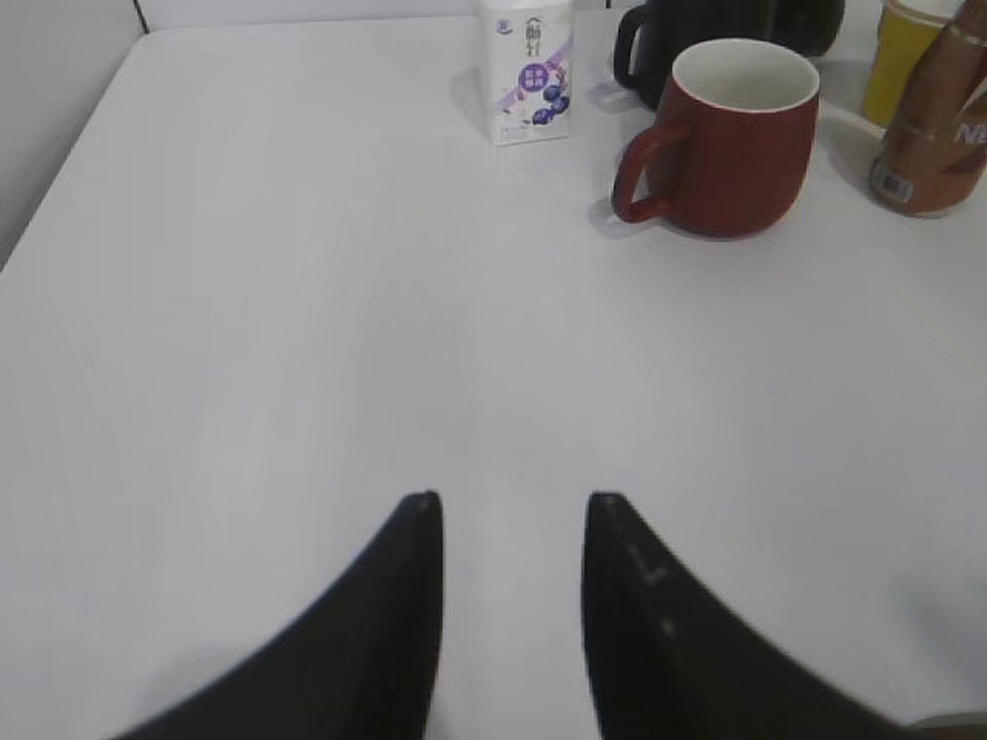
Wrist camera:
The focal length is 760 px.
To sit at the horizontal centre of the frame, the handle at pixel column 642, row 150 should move left.
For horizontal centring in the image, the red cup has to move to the left.
